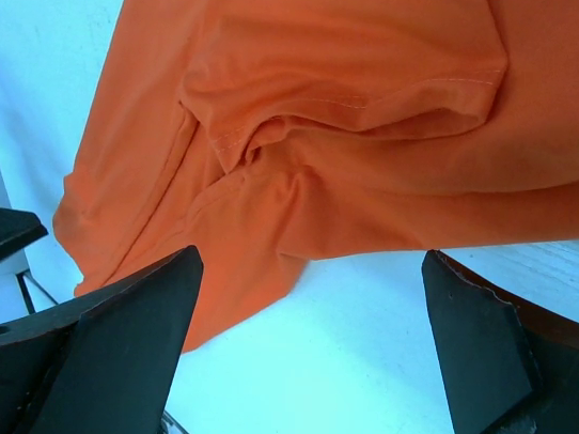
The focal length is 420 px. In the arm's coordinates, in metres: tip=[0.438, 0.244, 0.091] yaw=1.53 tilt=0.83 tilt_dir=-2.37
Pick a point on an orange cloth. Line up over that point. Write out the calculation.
Orange cloth: at (301, 105)
Going straight down, the gripper lands at: (404, 209)
Offset right in the image ≈ -0.046 m
Offset up in the image ≈ 0.046 m
Image right, in the arm's axes = (cos(yaw), sin(yaw)) = (cos(1.53), sin(1.53)) = (0.041, 0.999)
Image up, in the arm's axes = (-sin(yaw), cos(yaw)) = (-0.999, 0.041)
Move = offset right × image right + offset up × image up = -0.046 × (0.041, 0.999) + 0.046 × (-0.999, 0.041) = (-0.048, -0.044) m
Target = tip + move = (0.438, 0.244) + (-0.048, -0.044) = (0.390, 0.200) m
Distance to move = √((-0.048)² + (-0.044)²) = 0.065 m
Lined up to begin with (within 0.02 m)? 0.065 ≥ 0.02, so no
